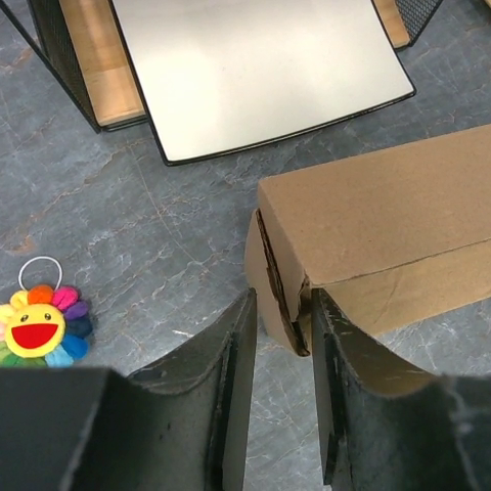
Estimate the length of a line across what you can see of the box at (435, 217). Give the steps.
True size ≈ 8.1 cm
Opposite edges: (417, 142), (457, 307)
Size in pixels = √((457 − 417)² + (307 − 142)²) = 170 px
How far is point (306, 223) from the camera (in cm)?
16.4
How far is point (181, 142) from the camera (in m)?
0.30
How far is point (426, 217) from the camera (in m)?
0.17
